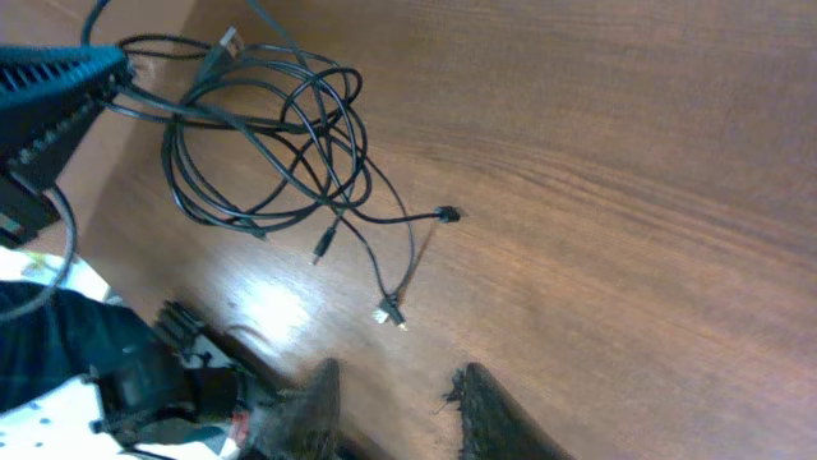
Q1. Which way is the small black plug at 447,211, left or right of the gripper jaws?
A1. In the photo, the small black plug at 447,211 is found to the right of the gripper.

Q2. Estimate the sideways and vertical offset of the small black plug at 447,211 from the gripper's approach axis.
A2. Aligning the claw with the small black plug at 447,211 in the gripper frame takes 43 mm right and 96 mm down.

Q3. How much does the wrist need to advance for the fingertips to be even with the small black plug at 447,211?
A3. The remaining forward travel before the fingers are even with the small black plug at 447,211 is 341 mm.

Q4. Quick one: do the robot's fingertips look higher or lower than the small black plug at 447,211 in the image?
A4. In the image, the robot's fingertips appear lower than the small black plug at 447,211.

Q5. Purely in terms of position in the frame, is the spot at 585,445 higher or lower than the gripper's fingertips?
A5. In the frame, the spot at 585,445 appears lower than the gripper's fingertips.

